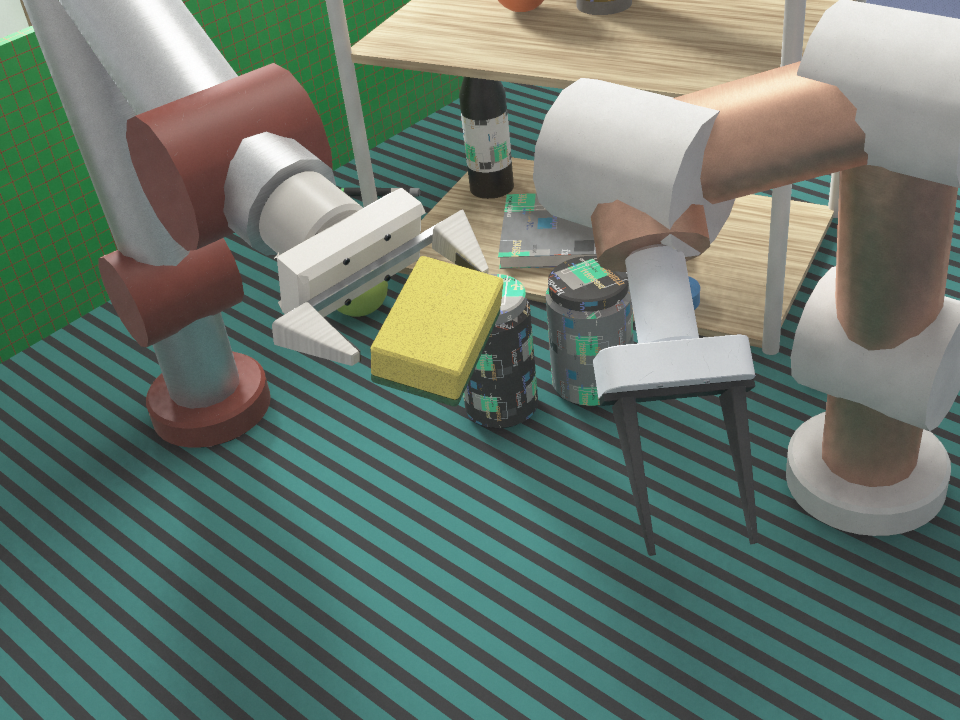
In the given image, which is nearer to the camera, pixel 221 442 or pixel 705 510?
pixel 705 510

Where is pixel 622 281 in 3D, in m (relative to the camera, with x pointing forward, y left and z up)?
(1.149, -0.141, 0.078)

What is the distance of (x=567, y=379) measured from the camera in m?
1.20

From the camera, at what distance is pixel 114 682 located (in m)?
0.99

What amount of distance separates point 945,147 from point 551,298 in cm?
47.1

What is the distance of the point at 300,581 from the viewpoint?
106.5cm

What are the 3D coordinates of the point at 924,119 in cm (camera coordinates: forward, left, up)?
(76.4, -29.2, 15.8)

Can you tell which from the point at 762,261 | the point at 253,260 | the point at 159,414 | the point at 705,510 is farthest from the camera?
the point at 253,260

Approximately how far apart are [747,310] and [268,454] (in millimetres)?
550

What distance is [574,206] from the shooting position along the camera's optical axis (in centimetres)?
87.0

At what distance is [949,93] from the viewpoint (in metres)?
0.75

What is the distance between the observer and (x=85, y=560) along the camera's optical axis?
1112 mm

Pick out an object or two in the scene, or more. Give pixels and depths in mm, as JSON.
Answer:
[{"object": "sponge", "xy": [436, 331], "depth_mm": 697}, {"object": "bottle", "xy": [486, 137], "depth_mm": 1494}]

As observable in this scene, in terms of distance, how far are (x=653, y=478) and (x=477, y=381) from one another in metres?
0.20

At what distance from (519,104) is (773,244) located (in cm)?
71.4

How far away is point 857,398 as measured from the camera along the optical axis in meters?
0.98

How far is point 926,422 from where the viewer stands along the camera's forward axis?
0.95 meters

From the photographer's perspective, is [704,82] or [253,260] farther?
[253,260]
